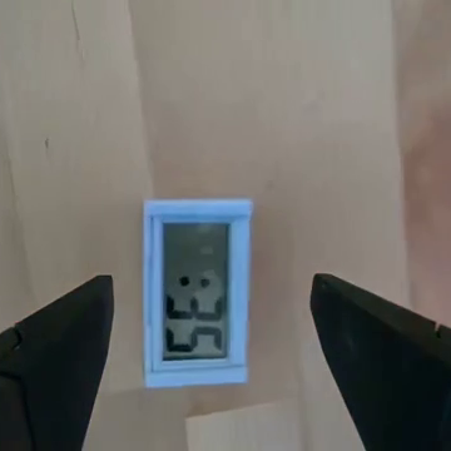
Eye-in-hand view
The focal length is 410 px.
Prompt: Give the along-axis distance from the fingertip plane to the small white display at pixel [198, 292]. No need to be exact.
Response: 2 centimetres

